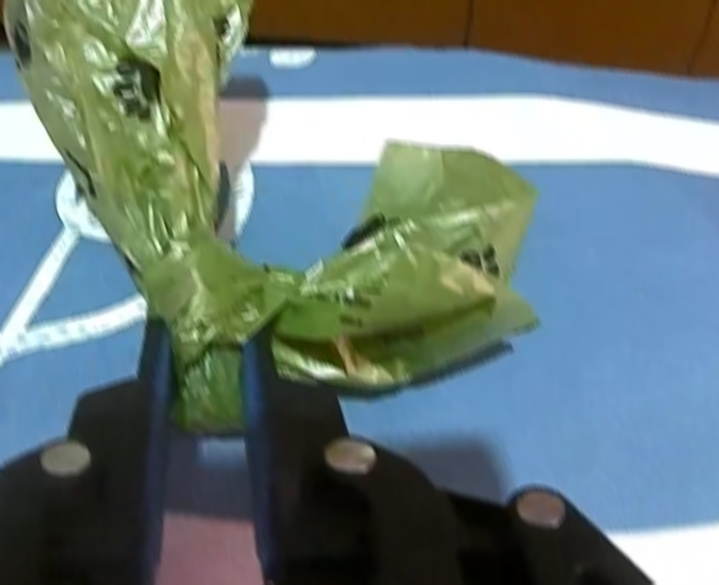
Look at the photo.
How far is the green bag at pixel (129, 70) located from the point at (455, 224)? ~7.1cm
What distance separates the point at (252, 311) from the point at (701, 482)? ~11.4cm
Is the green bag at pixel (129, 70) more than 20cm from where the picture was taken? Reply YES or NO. NO
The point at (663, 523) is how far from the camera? ~12.6cm
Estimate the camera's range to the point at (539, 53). ~86.7cm
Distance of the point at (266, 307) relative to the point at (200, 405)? ~2.3cm
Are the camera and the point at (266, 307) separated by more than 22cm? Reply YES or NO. NO
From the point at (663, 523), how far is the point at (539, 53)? ~86.6cm
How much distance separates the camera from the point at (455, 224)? ~12.1cm
